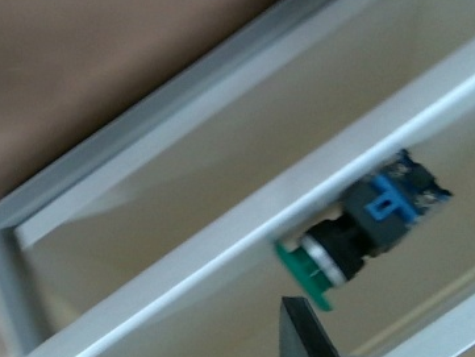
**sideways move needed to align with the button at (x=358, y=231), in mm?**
right by 95

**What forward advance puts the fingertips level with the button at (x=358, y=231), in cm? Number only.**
6.0

